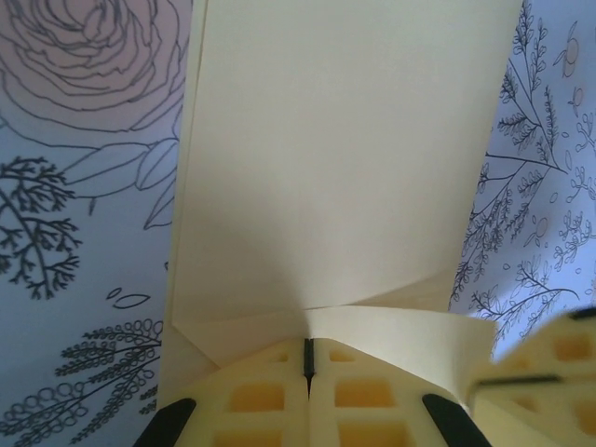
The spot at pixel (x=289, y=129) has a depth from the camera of 78mm.
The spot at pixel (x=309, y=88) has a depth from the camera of 78mm.
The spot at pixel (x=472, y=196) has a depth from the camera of 121mm.
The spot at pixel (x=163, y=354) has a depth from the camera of 74mm.
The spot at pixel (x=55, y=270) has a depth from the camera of 60mm.
